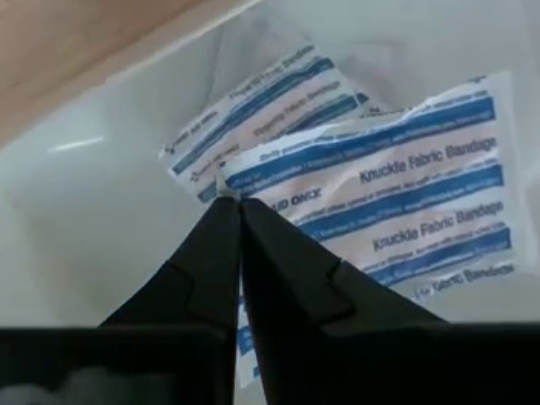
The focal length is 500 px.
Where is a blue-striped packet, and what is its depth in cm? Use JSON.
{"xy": [298, 97], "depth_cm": 15.4}
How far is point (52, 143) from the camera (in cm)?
15.5
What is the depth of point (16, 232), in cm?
16.0
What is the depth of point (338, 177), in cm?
12.2
